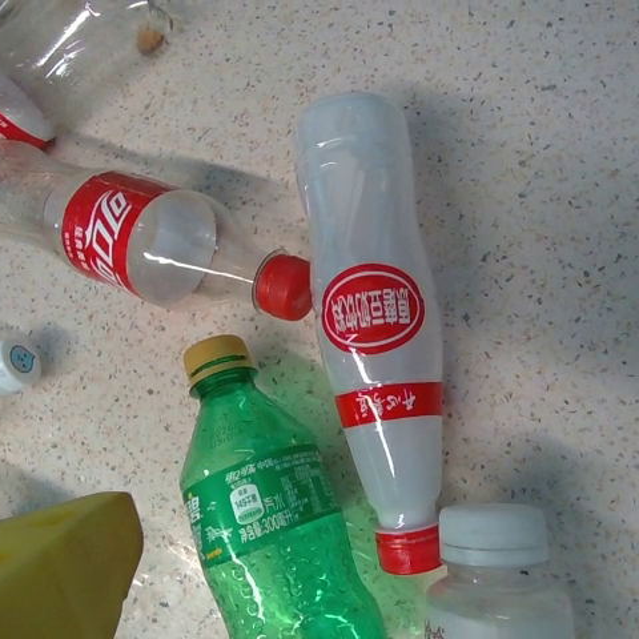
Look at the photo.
Operator: Between the white bottle at pixel (x=370, y=346) and the red-labelled bottle at pixel (x=131, y=246), which has the larger pixel column number, counting from the image's left edge: the white bottle at pixel (x=370, y=346) or the red-labelled bottle at pixel (x=131, y=246)?
Robot: The white bottle
Operator: With x set to the red-labelled bottle at pixel (x=131, y=246)'s center column, would img[:, x:] contain the green bottle at pixel (x=277, y=533)'s center?
Robot: Yes
Operator: Suppose the picture is drawn on a screen starting at its top row. Which shows up first, the white bottle at pixel (x=370, y=346) or the green bottle at pixel (x=277, y=533)?
Robot: The white bottle
Operator: From the camera's view, is the claim 'the green bottle at pixel (x=277, y=533) is not left of the white-capped bottle at pixel (x=497, y=586)' mistaken?
Robot: Yes
